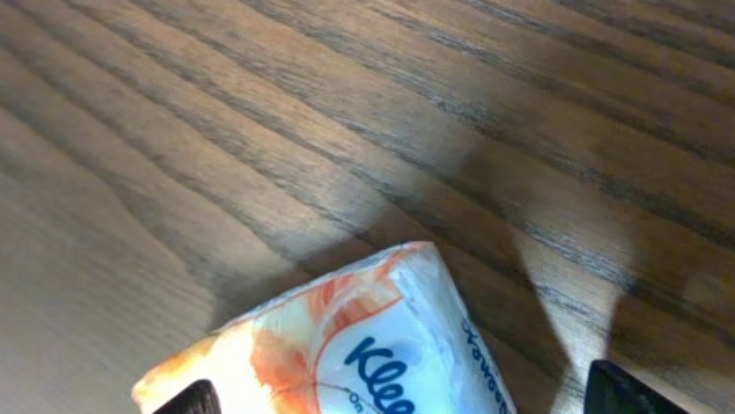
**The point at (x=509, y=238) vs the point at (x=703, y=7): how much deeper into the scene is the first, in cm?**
2.0 centimetres

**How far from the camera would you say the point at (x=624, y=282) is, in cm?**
9.6 centimetres

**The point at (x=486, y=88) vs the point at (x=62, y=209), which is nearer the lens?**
the point at (x=486, y=88)

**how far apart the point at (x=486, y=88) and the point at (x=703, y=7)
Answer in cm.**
3.7 centimetres

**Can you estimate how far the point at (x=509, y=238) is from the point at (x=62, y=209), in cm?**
12.8 centimetres

